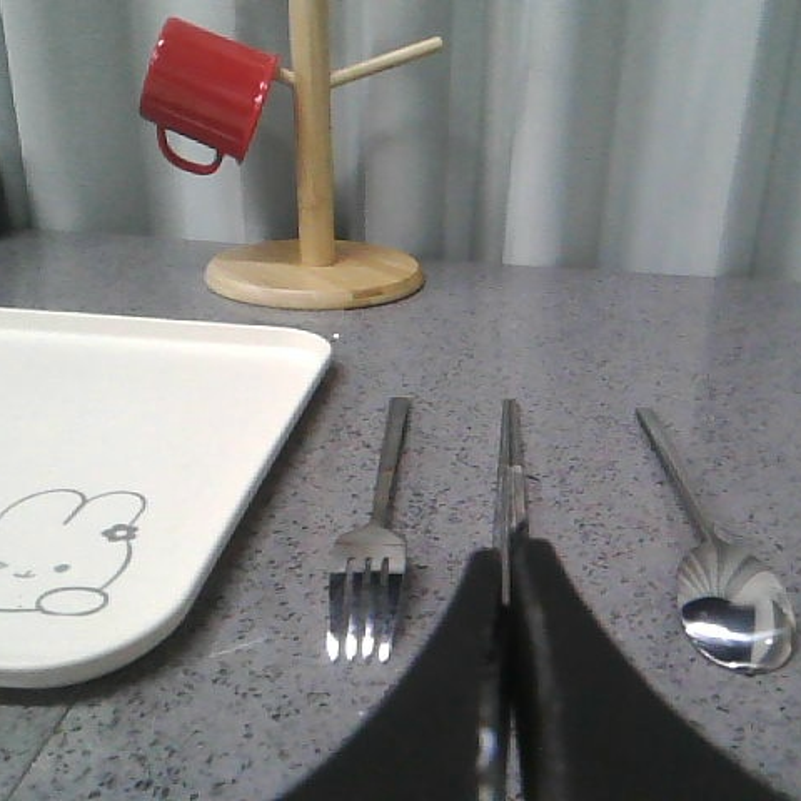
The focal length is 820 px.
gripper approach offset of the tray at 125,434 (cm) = 22.4
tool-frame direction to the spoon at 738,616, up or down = down
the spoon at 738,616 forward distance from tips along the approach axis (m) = 0.118
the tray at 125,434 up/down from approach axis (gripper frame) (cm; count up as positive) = -7.5
